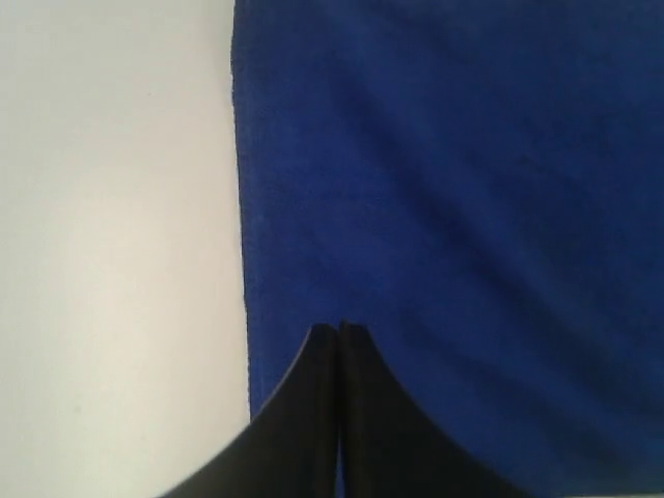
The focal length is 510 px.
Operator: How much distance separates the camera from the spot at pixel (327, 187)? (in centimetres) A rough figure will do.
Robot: Roughly 25 centimetres.
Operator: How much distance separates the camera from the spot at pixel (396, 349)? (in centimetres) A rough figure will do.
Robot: Roughly 25 centimetres.
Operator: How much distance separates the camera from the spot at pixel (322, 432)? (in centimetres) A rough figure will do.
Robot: Roughly 8 centimetres.
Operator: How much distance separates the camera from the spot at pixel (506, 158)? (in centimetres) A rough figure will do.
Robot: Roughly 26 centimetres.
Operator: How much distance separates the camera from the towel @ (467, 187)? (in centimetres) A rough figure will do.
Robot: Roughly 25 centimetres.
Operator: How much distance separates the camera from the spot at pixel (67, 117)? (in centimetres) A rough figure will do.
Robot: Roughly 26 centimetres.
